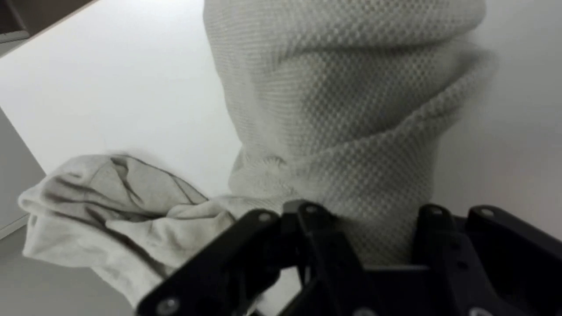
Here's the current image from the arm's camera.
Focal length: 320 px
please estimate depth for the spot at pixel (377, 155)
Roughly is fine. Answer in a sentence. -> The spot at pixel (377, 155) lies at roughly 4in from the camera.
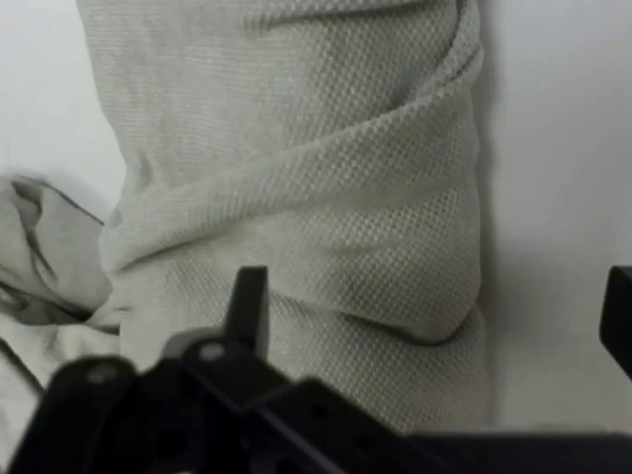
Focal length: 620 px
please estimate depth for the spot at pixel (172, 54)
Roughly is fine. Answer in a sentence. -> The spot at pixel (172, 54) lies at roughly 9in from the camera.
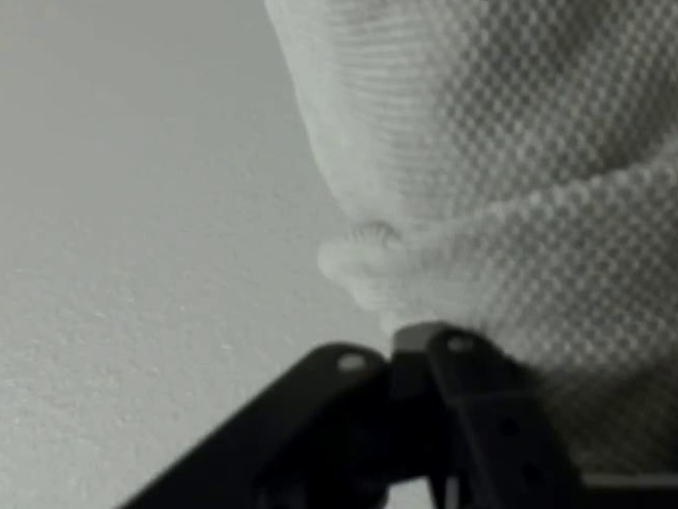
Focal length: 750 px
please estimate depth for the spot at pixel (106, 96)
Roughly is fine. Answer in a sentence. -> The spot at pixel (106, 96) lies at roughly 35in from the camera.
